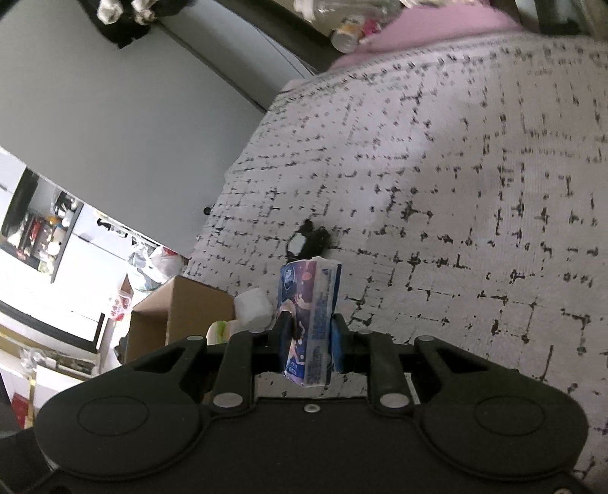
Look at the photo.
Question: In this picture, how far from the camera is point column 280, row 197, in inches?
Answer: 14.4

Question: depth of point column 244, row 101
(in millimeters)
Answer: 1390

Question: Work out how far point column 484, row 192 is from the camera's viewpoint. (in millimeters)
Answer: 189

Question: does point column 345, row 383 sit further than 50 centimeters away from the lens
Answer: no

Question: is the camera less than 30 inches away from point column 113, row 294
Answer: no

